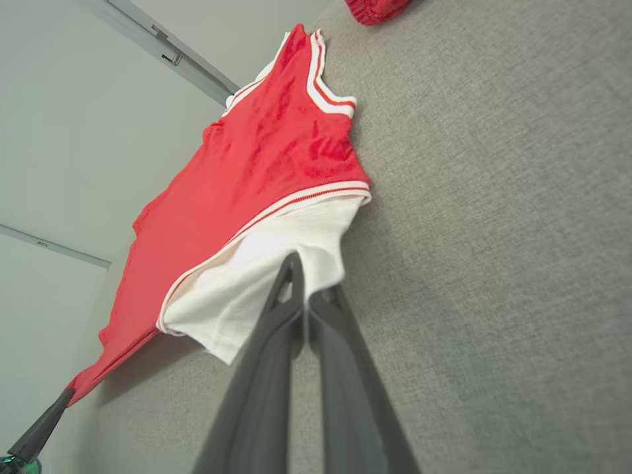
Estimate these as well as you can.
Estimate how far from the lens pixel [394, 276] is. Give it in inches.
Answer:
It's roughly 6 inches from the lens.
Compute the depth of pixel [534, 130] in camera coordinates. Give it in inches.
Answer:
5 inches.
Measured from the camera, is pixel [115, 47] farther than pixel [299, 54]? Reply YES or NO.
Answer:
YES
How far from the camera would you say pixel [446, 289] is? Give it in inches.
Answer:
It's roughly 6 inches from the lens.
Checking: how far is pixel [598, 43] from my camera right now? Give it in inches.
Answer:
Somewhere near 5 inches.
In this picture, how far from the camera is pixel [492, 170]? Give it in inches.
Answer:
Its depth is about 6 inches.
